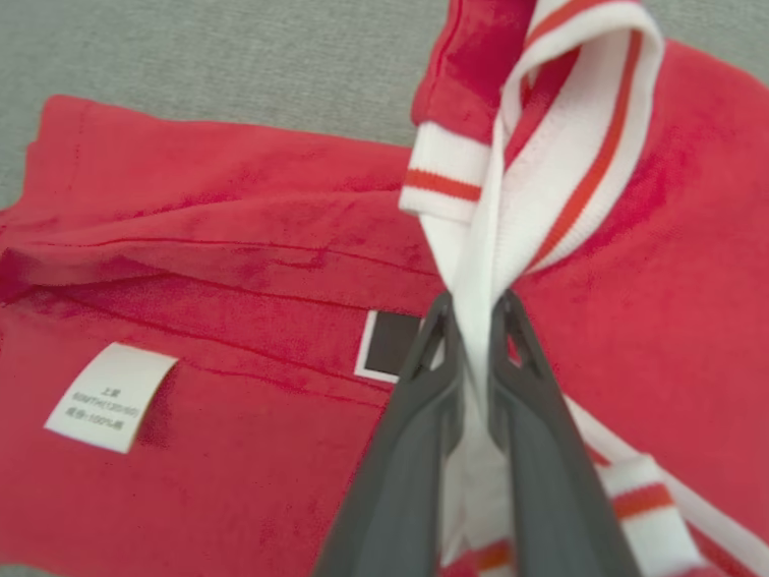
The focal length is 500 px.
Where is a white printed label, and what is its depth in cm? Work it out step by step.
Pixel: (100, 410)
Opposite edges: (84, 440), (134, 347)
Span in pixels = sqrt((134 - 84)^2 + (440 - 347)^2) = 106 px
Physical span: about 3.1 cm
Distance from the camera = focal length * physical span / span in pixels = 500 * 3.1 / 106 = 14.6 cm
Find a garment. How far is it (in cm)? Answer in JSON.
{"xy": [208, 242], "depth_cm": 15.9}
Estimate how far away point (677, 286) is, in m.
0.166
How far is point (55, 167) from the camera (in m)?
0.181
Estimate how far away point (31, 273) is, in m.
0.160
